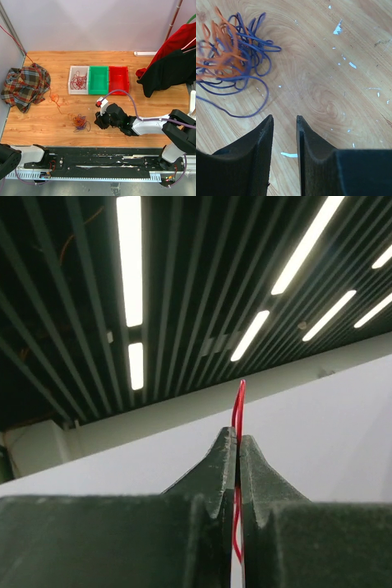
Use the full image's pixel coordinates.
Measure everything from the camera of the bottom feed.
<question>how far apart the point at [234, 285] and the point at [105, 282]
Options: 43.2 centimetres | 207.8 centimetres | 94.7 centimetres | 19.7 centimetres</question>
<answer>94.7 centimetres</answer>
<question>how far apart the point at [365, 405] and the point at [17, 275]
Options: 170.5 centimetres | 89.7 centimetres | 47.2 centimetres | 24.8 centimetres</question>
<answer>170.5 centimetres</answer>
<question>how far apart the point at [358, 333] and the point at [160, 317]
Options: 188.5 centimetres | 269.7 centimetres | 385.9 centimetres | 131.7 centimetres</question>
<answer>269.7 centimetres</answer>
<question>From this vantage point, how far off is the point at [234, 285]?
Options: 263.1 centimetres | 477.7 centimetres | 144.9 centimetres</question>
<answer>263.1 centimetres</answer>
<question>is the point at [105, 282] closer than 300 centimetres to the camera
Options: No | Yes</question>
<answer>Yes</answer>
